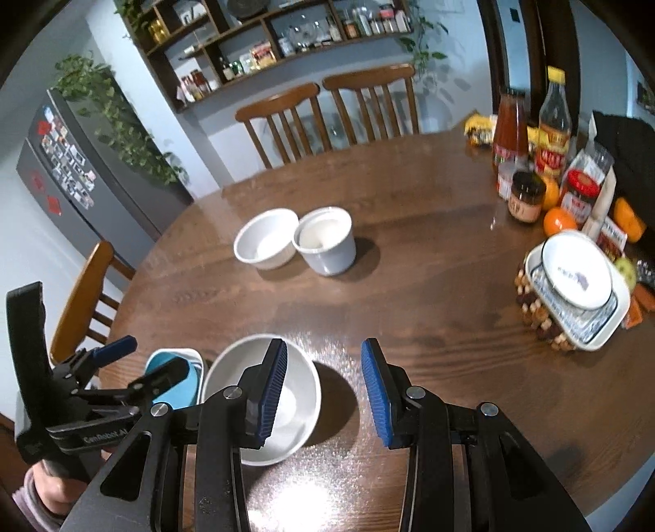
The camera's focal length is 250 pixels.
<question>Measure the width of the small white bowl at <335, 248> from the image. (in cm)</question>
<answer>8.0 centimetres</answer>
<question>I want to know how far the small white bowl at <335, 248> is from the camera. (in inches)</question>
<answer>12.2 inches, roughly.</answer>
